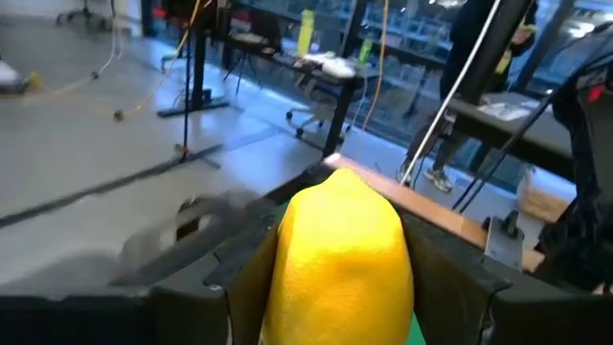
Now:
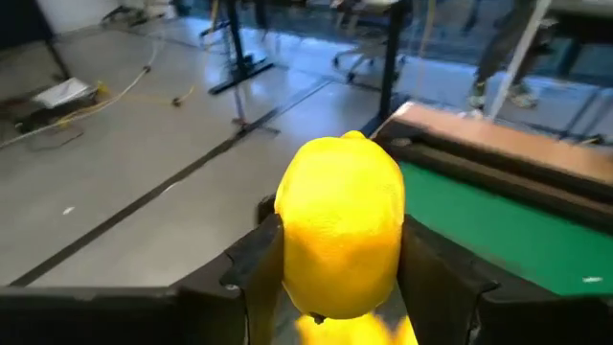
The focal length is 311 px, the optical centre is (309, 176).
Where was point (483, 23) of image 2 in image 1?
[419, 116]
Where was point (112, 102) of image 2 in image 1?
[43, 96]
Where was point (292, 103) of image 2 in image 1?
[240, 144]
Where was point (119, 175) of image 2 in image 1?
[26, 175]
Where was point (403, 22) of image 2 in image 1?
[352, 97]
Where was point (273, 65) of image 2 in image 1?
[229, 105]
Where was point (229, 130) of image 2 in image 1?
[169, 155]
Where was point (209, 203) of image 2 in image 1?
[126, 223]
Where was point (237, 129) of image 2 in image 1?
[177, 155]
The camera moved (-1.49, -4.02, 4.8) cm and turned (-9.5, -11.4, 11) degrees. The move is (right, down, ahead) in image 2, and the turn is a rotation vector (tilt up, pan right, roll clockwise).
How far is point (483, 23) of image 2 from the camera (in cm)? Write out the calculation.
Same point in image 1: (419, 116)
Lens distortion: small
With the camera's turn undone = (419, 116) rotated by (9.5, 11.4, -11) degrees = (482, 21)
Shift in y = 21 - 23 = -2 px, too small to triangulate
Depth: about 264.2 cm
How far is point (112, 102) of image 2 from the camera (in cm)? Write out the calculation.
Same point in image 1: (43, 96)
Lens distortion: small
With the camera's turn undone = (43, 96) rotated by (9.5, 11.4, -11) degrees = (114, 97)
Shift in y = 97 - 102 = -5 px, too small to triangulate
Depth: about 253.4 cm
